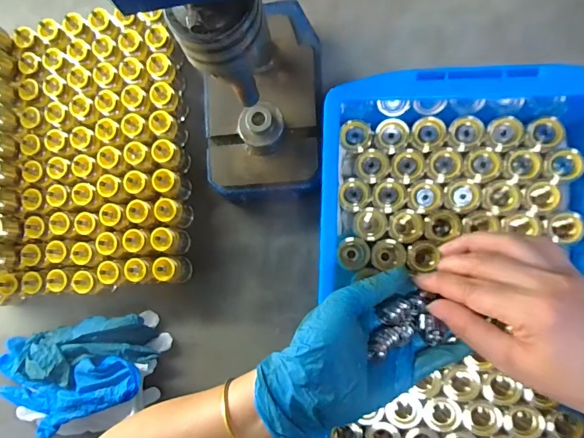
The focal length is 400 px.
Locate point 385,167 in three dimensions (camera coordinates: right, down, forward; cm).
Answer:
(8.6, -4.7, 39.8)

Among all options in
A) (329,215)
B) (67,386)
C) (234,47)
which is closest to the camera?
(234,47)

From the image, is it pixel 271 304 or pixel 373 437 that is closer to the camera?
pixel 373 437

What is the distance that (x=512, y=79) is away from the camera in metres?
0.358

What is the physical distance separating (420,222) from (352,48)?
8.57 inches

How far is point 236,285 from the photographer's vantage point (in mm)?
467

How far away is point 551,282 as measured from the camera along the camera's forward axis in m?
0.251

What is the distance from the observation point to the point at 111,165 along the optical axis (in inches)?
17.26

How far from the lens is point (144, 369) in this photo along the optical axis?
420mm

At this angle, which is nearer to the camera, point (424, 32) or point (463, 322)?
point (463, 322)

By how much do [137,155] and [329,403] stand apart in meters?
0.323

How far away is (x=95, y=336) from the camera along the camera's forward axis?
0.426 m

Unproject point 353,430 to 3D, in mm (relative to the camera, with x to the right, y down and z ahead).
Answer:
(56, 197, 371)

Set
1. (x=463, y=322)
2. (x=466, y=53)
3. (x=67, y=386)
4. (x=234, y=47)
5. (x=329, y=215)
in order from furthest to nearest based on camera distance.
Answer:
(x=466, y=53) > (x=67, y=386) > (x=329, y=215) > (x=463, y=322) > (x=234, y=47)

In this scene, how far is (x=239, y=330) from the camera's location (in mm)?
460

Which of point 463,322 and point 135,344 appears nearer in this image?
point 463,322

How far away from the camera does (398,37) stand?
477mm

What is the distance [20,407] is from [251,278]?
32.1 centimetres

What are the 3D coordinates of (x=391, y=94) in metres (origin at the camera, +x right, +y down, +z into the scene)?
(0.083, -0.106, 0.370)

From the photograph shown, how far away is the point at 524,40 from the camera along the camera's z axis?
1.538 ft

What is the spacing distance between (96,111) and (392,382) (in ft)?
1.376

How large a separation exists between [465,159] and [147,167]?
0.325m

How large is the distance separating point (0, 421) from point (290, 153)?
46.8 centimetres
